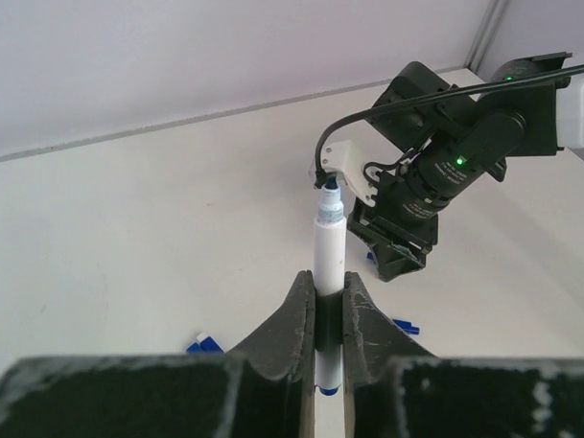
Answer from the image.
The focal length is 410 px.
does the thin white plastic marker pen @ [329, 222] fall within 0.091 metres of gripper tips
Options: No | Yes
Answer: Yes
